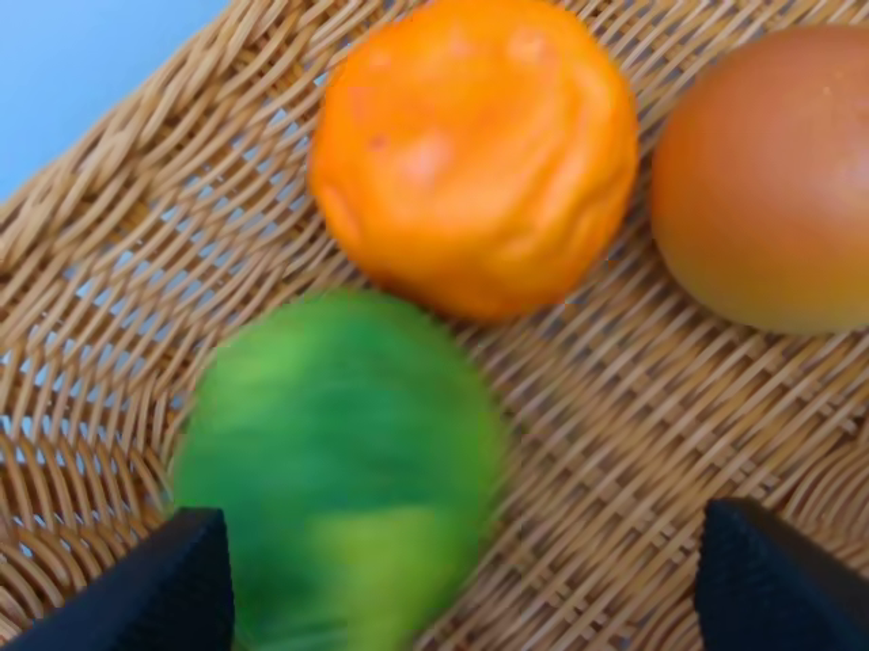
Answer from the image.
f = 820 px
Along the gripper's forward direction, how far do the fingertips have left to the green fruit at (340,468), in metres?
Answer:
~0.013 m.
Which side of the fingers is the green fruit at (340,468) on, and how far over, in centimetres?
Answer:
Left by 2.0 cm.
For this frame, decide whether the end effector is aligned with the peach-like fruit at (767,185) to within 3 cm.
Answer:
No.
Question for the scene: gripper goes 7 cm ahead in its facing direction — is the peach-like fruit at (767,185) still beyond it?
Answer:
No.
